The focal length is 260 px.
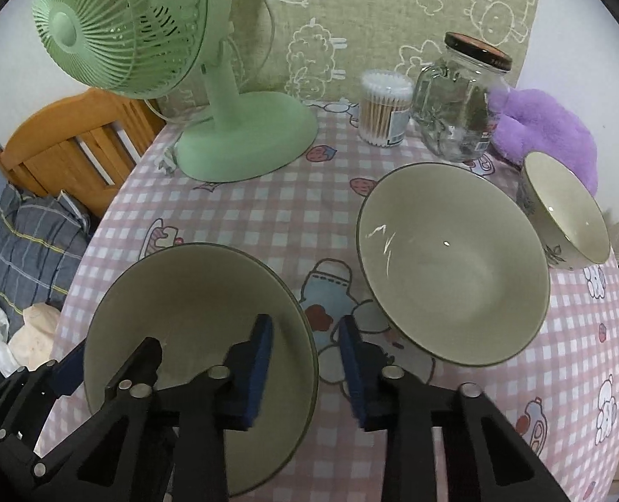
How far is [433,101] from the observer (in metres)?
0.213

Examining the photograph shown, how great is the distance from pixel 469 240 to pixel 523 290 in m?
0.054

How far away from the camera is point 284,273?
19.6cm

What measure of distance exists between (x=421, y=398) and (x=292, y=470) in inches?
4.82

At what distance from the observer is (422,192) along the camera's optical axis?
15.3 cm

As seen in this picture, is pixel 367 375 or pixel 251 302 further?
pixel 251 302

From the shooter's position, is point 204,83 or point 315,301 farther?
point 204,83

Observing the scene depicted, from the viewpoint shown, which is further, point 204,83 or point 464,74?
point 204,83

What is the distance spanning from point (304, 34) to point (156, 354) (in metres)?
0.363

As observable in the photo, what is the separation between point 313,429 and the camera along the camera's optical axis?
0.454ft

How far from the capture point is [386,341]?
16.7 centimetres

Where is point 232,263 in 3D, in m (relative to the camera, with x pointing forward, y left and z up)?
(0.125, 0.038, -0.006)

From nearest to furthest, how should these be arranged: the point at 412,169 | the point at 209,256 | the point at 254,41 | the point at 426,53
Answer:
the point at 209,256
the point at 412,169
the point at 426,53
the point at 254,41

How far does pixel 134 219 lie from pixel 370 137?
0.272 meters

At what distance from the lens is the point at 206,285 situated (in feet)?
0.443

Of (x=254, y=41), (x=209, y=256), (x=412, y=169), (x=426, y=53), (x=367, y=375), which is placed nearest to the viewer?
(x=367, y=375)

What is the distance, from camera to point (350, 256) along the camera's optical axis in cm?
20.0

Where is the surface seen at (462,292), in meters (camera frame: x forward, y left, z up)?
(0.163, -0.110, -0.029)

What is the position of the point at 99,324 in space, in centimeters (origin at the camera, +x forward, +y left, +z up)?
(10.6, 11.6, -4.0)

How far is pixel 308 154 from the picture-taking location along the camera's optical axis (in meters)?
0.265

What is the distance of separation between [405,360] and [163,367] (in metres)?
0.160

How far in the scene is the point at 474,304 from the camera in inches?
6.12

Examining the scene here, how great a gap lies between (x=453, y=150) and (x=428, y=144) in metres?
0.031
